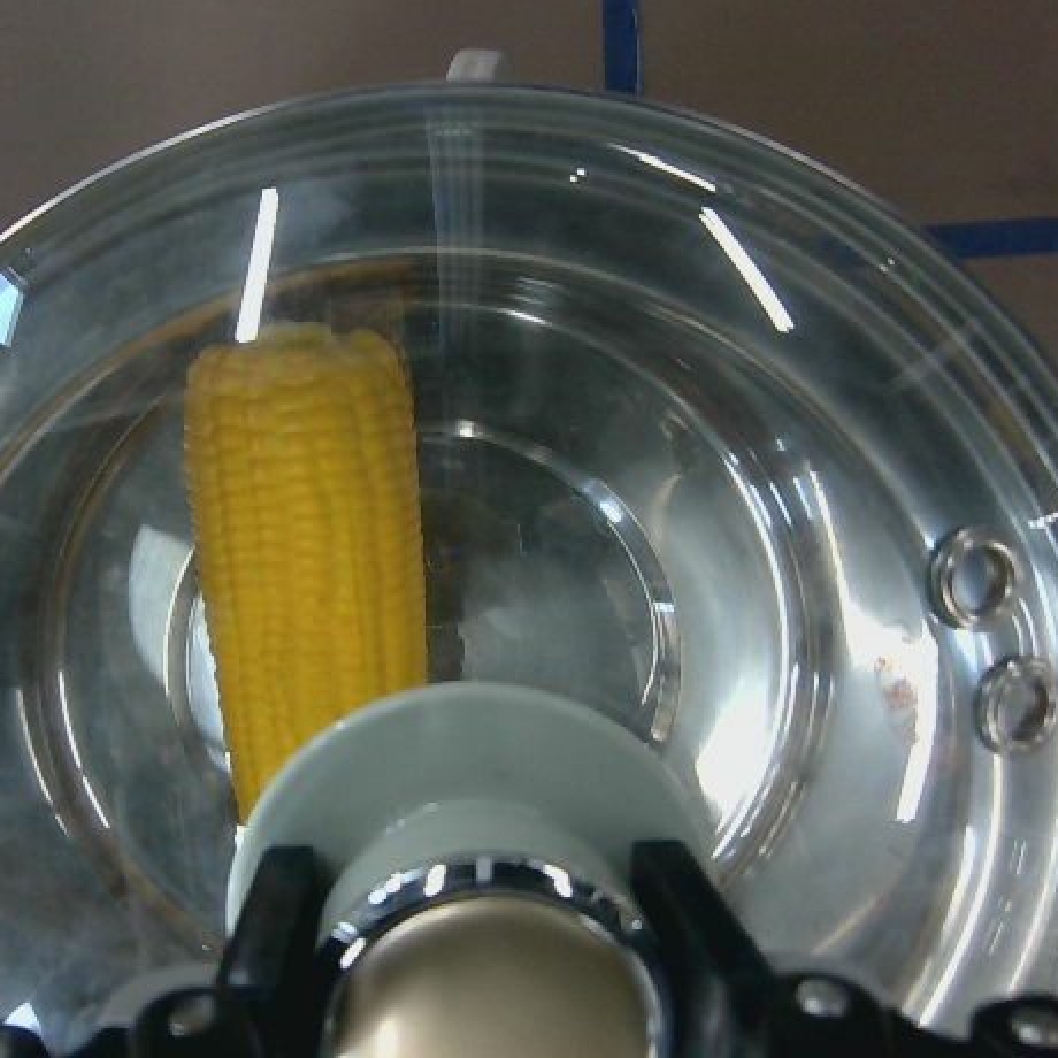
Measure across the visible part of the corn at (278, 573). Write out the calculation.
True size ≈ 4.9 cm
Edge pixels: (199, 580), (424, 561)
Size in the image = √((424 - 199)² + (580 - 561)²) = 226 px
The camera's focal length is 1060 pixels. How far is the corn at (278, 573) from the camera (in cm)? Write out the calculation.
Distance from the camera = focal length × true size / size in the image = 1060 × 4.9 / 226 = 23.0 cm
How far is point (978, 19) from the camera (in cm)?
28.7
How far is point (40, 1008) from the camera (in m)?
0.220
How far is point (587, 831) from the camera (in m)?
0.144
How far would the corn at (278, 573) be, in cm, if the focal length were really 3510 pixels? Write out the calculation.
Distance from the camera = focal length × true size / size in the image = 3510 × 4.9 / 226 = 76.1 cm
